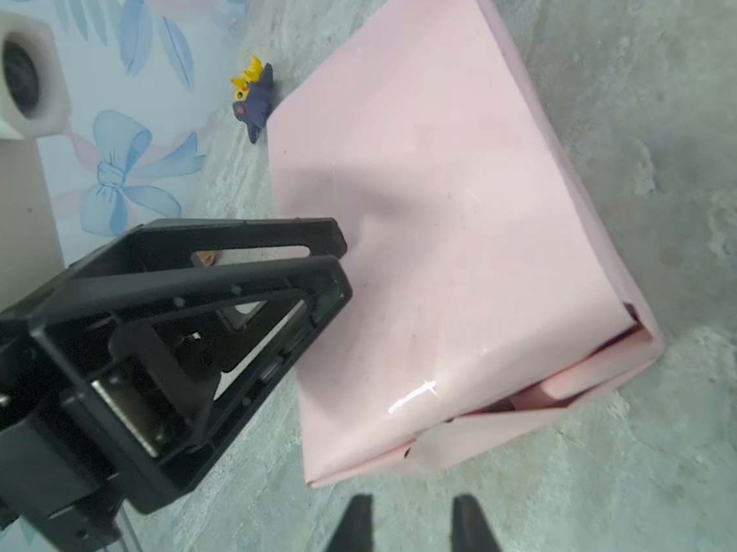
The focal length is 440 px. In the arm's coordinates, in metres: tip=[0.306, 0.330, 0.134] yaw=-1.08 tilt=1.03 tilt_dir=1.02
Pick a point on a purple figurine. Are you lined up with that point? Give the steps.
Purple figurine: pixel (255, 97)
Going straight down, the gripper lands at: (593, 485)
Gap right in the picture ≈ -0.263 m
Gap up in the picture ≈ 0.313 m
Picture right, in the arm's axes = (cos(yaw), sin(yaw)) = (cos(-1.08), sin(-1.08)) = (0.471, -0.882)
Picture up, in the arm's axes = (-sin(yaw), cos(yaw)) = (0.882, 0.471)
Move = gap right × picture right + gap up × picture up = -0.263 × (0.471, -0.882) + 0.313 × (0.882, 0.471) = (0.152, 0.379) m
New position = tip + move = (0.306, 0.330) + (0.152, 0.379) = (0.458, 0.709) m
Distance to move = √(0.152² + 0.379²) = 0.408 m
Lined up (within 0.02 m)? 0.408 ≥ 0.02, so no
